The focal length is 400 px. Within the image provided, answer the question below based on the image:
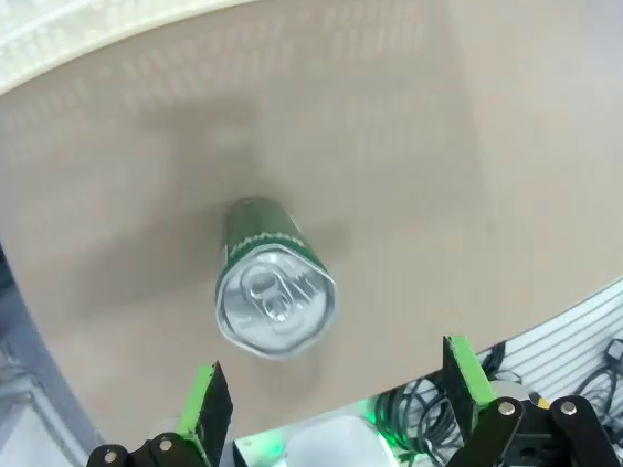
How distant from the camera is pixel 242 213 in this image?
0.259m

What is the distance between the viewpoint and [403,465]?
50.1cm

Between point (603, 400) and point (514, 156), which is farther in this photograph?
point (603, 400)

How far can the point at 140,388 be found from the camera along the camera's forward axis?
31.2cm

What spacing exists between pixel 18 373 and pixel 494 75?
169.9 centimetres

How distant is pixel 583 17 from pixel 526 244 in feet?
0.839

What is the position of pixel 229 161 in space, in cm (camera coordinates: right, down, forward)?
(-6.0, -5.2, 28.4)

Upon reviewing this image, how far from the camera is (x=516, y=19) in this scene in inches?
11.67

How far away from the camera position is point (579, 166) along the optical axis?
34.5 cm

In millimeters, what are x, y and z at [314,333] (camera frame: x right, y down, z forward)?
(1, 45, 178)

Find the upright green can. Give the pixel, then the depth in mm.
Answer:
(274,296), 170 mm

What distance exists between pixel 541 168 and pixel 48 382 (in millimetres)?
1633

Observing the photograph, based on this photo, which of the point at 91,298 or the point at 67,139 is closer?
the point at 67,139

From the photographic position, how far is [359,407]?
0.510 metres

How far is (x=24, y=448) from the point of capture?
103.5 cm

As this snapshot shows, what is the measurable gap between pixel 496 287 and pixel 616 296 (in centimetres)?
47.0

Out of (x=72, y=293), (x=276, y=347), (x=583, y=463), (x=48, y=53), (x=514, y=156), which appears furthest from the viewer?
(x=514, y=156)

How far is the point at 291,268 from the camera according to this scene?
17.0 cm
